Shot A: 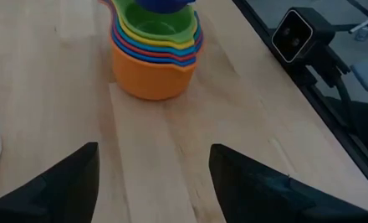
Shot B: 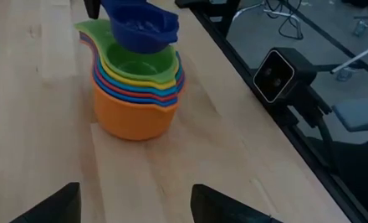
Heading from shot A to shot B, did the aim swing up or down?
Up
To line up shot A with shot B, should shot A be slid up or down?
Down
